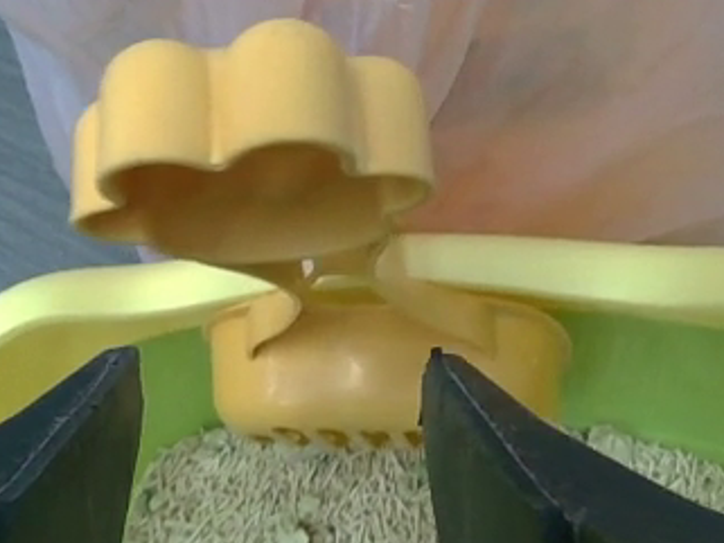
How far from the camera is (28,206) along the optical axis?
1.430 ft

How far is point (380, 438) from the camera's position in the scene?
0.23 meters

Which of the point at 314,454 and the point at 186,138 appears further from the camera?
the point at 314,454

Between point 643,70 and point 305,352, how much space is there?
0.325 feet

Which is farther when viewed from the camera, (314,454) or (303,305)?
(314,454)

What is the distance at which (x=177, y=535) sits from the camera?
1.015 ft

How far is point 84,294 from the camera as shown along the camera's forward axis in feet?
0.70

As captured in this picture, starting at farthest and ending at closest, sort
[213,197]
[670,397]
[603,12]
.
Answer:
[670,397], [603,12], [213,197]

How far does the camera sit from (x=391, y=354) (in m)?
0.21

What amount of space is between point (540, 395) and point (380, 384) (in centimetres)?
4.1

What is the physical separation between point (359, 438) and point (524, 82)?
0.10 metres

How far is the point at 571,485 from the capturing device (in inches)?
3.55

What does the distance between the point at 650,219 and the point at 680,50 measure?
0.06 m

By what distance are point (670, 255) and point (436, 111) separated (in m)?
0.06

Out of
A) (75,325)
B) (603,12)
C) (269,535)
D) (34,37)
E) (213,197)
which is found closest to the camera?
(213,197)

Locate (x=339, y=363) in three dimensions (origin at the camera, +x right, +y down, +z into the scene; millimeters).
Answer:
(-6, 22, 215)

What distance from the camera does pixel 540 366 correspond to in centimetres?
22.2

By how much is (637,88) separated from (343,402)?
97 millimetres

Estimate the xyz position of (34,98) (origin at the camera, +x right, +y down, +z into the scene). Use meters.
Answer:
(-0.104, -0.055, 0.275)

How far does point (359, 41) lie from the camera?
15.3 centimetres

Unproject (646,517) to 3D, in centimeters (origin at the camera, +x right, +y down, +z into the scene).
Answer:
(2.5, 2.2, 8.1)

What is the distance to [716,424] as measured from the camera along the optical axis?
11.12 inches

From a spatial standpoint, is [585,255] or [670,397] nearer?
[585,255]
